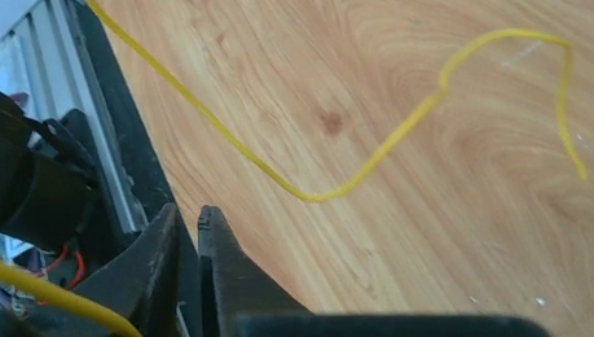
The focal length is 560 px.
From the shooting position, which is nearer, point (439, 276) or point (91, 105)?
point (439, 276)

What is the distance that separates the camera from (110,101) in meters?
0.462

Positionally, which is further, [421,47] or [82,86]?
[82,86]

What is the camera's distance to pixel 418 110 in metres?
0.314

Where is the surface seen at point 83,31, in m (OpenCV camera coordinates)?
(-0.218, -0.140, 0.539)

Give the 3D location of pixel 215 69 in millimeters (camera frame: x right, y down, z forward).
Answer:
(-61, -73, 405)

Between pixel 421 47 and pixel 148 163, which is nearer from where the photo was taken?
pixel 421 47

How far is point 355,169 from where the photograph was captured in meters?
0.318

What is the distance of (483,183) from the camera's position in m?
0.282

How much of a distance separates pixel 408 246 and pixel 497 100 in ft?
0.283

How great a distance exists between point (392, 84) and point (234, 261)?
0.801 feet

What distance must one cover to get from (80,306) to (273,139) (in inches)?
11.10

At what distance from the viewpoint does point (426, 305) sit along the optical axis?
0.273m

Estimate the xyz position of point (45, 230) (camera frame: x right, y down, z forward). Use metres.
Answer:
(-0.172, 0.042, 0.362)

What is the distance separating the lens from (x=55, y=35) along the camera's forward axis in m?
0.544

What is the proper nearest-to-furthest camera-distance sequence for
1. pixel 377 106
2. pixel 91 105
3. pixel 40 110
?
pixel 377 106 < pixel 91 105 < pixel 40 110

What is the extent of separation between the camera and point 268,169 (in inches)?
13.60

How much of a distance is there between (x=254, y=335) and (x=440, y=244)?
0.257m

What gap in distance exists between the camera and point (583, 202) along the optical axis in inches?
10.21

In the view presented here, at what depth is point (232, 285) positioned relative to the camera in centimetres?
9.0

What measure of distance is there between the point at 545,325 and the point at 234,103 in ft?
0.743

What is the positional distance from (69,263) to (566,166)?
1.021ft

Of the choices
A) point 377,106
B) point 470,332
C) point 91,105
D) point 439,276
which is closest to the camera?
point 470,332
